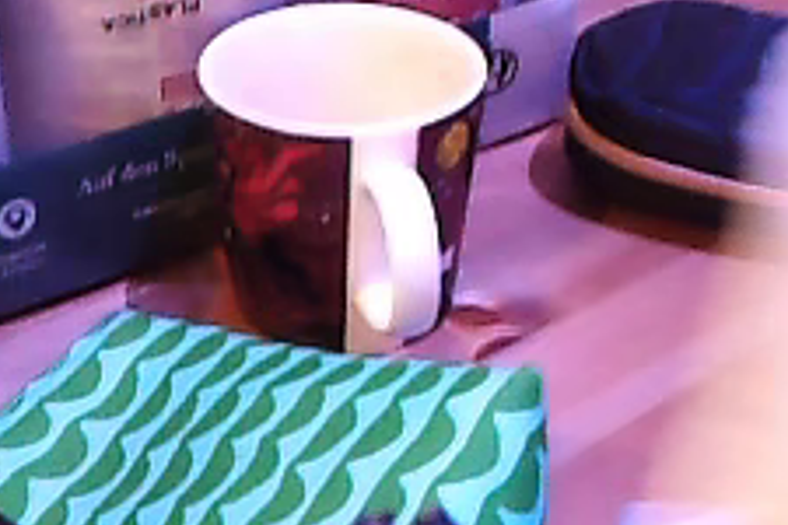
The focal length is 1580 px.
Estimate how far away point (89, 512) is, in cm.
38.0
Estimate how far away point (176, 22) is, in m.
0.471
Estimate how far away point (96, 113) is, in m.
0.481
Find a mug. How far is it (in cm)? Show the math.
Pixel: (344, 103)
Edge pixels: (222, 178), (471, 178)
Size in the image = 471 − 222 = 249 px
Real size ≈ 7.0 cm
Depth = focal length × real size / size in the image = 1580 × 7.0 / 249 = 44.4 cm
